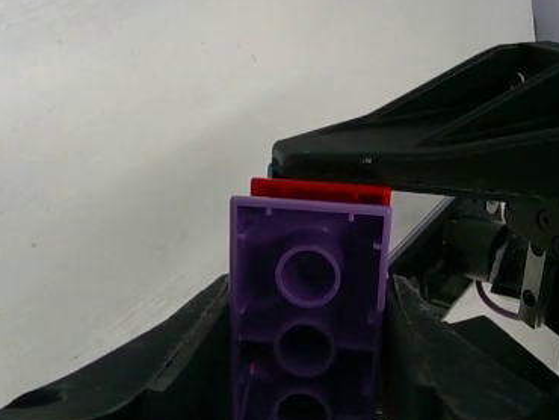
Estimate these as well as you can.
Tell me how far into the scene the spot at [106, 376] sits, measured from the camera. Its depth is about 85 mm.
Range to the spot at [420, 404]? The spot at [420, 404] sits about 74 mm away.
Camera distance of the spot at [210, 416]? 112 mm or so.
Which is closest to the camera between the spot at [538, 233] and the spot at [457, 379]? The spot at [457, 379] is closer to the camera.
Please report the distance between the lens and the spot at [139, 38]. 341 mm from the camera.
